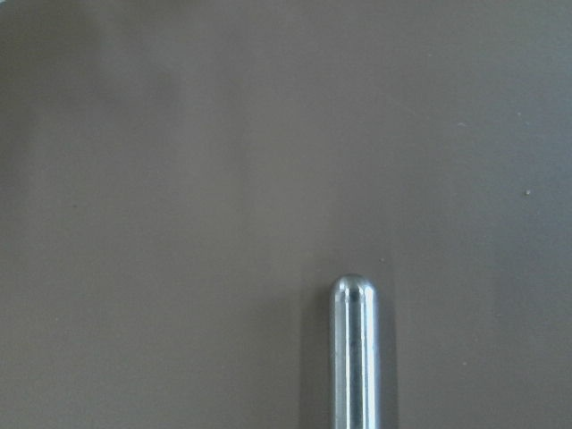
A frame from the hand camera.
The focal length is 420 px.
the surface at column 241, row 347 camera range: 21 centimetres.
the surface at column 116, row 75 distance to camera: 22 centimetres.
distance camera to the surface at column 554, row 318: 21 centimetres.
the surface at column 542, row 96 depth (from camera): 22 centimetres.
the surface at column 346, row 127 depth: 22 centimetres.
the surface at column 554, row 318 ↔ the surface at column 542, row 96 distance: 11 centimetres.
